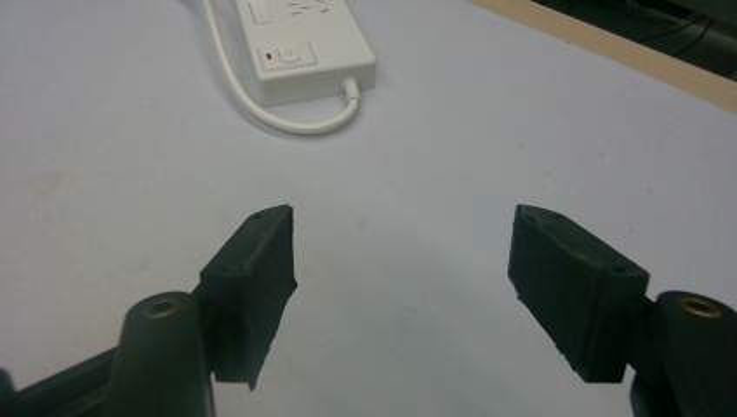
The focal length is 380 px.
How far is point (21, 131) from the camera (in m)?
0.241
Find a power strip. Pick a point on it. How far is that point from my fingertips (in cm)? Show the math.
Where the fingertips would meet: at (397, 230), depth ≈ 11.2 cm
Power strip: at (310, 52), depth ≈ 26.7 cm
Forward = object depth - fingertip depth = 26.7 - 11.2 = 15.5 cm
Right of the fingertips ≈ -5.0 cm
Down from the fingertips ≈ -11.6 cm
Total distance = √(forward² + right² + down²) = √(15.5² + (-5.0)² + (-11.6)²) = 20.0 cm
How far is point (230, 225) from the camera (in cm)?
21.9
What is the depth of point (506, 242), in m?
0.229
